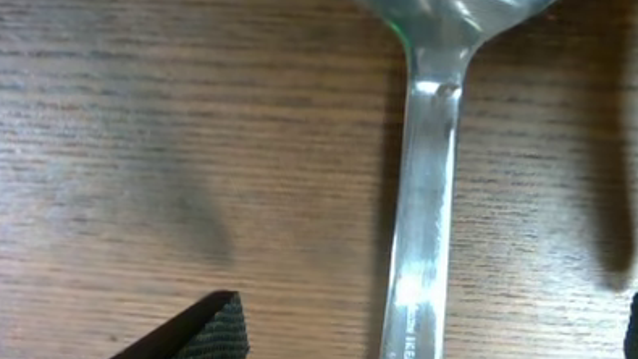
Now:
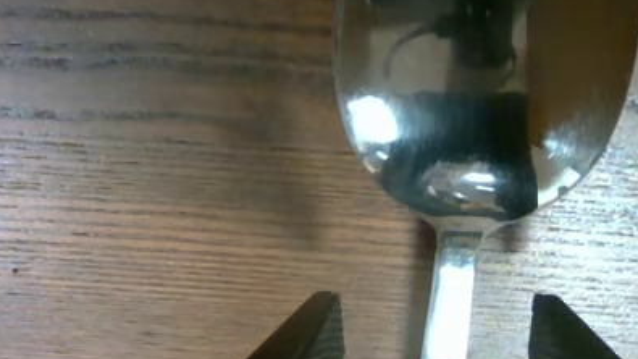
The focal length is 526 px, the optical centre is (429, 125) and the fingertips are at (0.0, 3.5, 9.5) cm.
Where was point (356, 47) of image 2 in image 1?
out of view
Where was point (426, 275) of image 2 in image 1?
[404, 136]
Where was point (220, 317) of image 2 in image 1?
[159, 198]
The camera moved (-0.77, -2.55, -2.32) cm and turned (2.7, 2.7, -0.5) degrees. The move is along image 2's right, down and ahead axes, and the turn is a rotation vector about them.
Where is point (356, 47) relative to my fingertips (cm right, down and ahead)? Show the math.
Match in image 1: out of view, so can't triangulate
Depth ≈ 7.7 cm
Right of the camera = (x - centre x) * depth / focal length = (356 - 429) * 7.7 / 526 = -1.1 cm
Down from the camera = (y - centre y) * depth / focal length = (47 - 125) * 7.7 / 526 = -1.1 cm
From the fingertips = (right, down, depth) - fingertips = (-1.1, -1.1, 7.7) - (0.0, 3.5, 9.5) = (-1.1, -4.6, -1.8) cm
Between the fingers? no
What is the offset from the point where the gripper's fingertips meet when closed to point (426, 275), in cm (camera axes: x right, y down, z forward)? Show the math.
Match in image 1: (404, 136)
Lens distortion: small
Corrected for the turn = (404, 136) rotated by (-2.7, -2.7, 0.5) degrees = (379, 161)
Disparity in y = 161 - 275 = -114 px
Pixels from centre = 161 - 125 = 36 px
Depth = (focal length * move down - pixels from centre * move ahead) / disparity = (526 * (-2.55) - 36 * (-2.32)) / (-114) = (-1341.3 - (-83.52)) / (-114) = -1257.78 / (-114) = 11.0 cm
Right of the camera = (x - centre x) * depth / focal length = (426 - 429) * 11.0 / 526 = -0.1 cm
Down from the camera = (y - centre y) * depth / focal length = (275 - 125) * 11.0 / 526 = 3.1 cm
From the fingertips = (right, down, depth) - fingertips = (-0.1, 3.1, 11.0) - (0.0, 3.5, 9.5) = (-0.1, -0.4, 1.5) cm
Between the fingers? no
